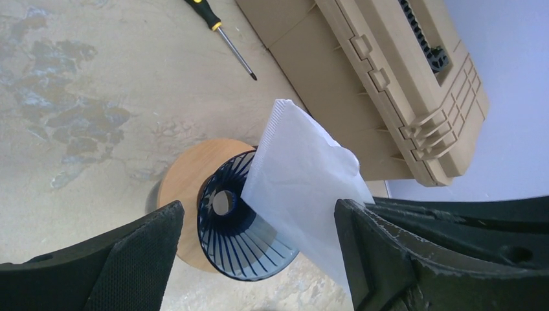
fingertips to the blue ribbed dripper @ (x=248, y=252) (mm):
93
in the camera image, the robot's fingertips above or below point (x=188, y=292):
above
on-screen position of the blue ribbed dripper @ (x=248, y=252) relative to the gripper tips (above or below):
below
